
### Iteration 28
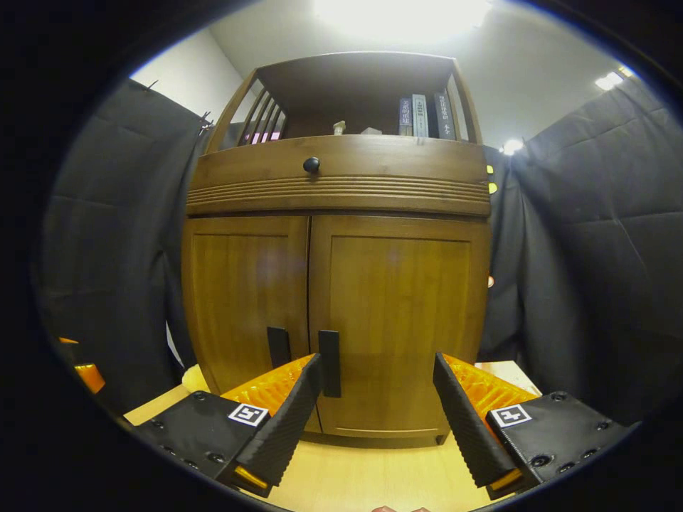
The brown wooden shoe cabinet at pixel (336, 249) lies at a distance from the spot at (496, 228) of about 941 mm.
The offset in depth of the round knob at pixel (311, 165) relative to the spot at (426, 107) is -102 mm.
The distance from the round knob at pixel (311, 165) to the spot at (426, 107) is 371 mm.

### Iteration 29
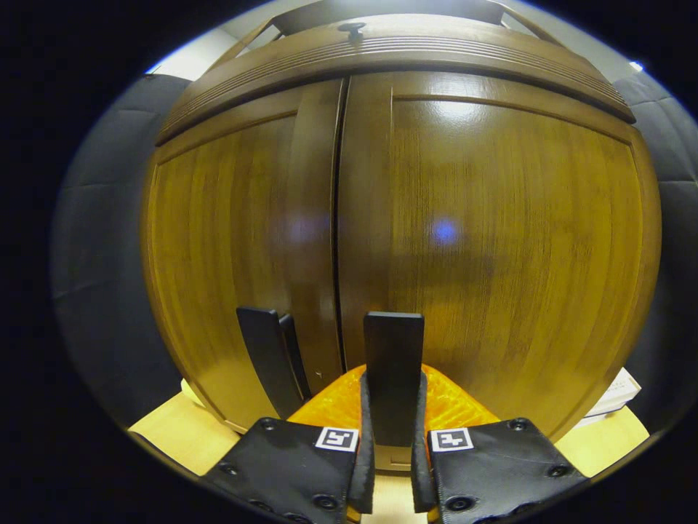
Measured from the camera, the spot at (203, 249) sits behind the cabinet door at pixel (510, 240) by 64 mm.
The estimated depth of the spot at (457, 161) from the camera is 110 mm.
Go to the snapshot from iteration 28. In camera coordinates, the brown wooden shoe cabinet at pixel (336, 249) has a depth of 326 mm.
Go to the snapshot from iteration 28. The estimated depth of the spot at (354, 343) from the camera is 324 mm.

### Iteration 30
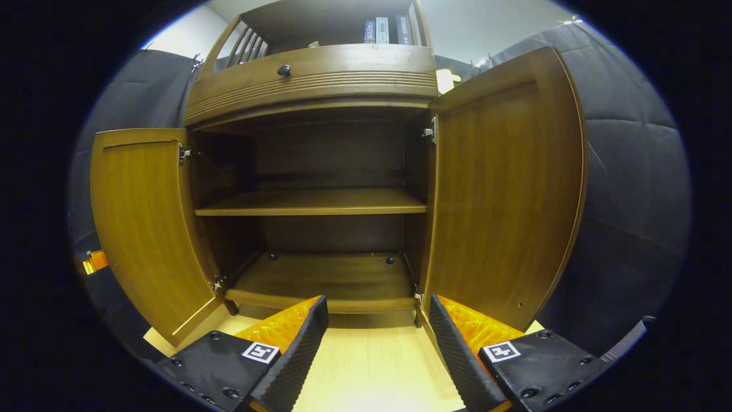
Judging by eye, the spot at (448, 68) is 910 mm from the camera.
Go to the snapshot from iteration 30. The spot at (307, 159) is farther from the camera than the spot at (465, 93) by 440 mm.
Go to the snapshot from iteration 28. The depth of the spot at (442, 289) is 297 mm.
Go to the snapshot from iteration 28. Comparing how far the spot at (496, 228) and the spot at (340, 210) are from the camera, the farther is the spot at (496, 228).
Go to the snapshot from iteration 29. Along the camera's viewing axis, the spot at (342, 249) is 131 mm out.
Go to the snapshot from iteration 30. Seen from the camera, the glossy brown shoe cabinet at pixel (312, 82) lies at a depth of 297 mm.
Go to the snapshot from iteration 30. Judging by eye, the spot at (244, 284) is 498 mm from the camera.
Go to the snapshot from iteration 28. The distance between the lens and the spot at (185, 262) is 371 mm.
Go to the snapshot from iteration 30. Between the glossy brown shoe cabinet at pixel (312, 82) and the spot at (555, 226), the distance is 399 mm.
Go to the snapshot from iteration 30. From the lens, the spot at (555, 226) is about 102 mm away.
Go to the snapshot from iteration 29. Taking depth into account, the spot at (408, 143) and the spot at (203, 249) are 182 mm apart.
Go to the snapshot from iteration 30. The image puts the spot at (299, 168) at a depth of 647 mm.
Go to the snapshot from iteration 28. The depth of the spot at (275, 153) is 340 mm.
